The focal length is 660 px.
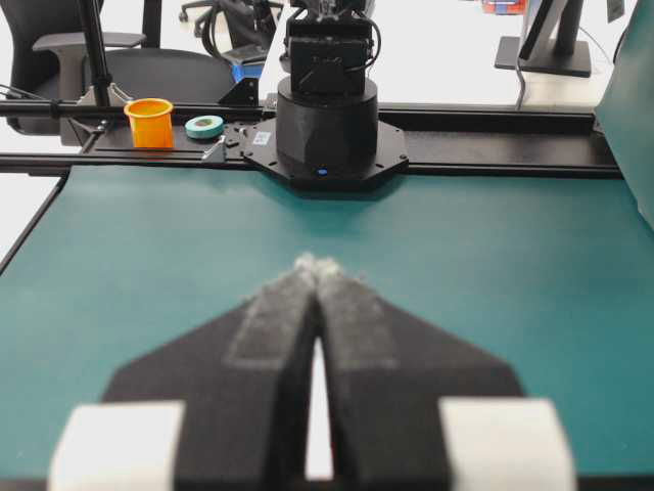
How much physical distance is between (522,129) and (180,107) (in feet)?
1.63

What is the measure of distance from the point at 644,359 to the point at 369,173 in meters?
0.37

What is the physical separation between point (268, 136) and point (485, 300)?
1.300ft

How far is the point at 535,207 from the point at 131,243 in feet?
1.50

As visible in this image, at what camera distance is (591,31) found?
135.2cm

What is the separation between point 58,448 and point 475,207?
2.383ft

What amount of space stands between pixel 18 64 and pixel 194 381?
1839 millimetres

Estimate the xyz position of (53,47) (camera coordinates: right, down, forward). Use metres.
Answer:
(-0.629, -0.484, 1.549)

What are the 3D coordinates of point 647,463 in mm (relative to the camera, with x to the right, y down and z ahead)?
(223, 144, 456)

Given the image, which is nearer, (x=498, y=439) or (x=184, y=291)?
(x=498, y=439)

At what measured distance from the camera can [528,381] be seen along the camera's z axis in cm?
8.0

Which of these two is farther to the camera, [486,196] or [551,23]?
[551,23]

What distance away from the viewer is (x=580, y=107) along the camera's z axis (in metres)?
0.99

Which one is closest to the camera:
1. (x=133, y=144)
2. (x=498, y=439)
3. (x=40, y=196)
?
(x=498, y=439)

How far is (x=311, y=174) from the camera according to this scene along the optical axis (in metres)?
0.78

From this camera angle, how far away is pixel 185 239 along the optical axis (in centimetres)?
69.4

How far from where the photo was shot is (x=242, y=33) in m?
2.52

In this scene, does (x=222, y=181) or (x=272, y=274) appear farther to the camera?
(x=222, y=181)

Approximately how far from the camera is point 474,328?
0.10 metres

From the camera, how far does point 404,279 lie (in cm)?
64.2

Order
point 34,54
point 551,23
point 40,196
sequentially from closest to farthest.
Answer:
point 40,196, point 551,23, point 34,54

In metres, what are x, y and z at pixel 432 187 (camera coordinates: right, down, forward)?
(0.133, -0.081, 0.805)

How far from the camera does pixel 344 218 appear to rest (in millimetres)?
739
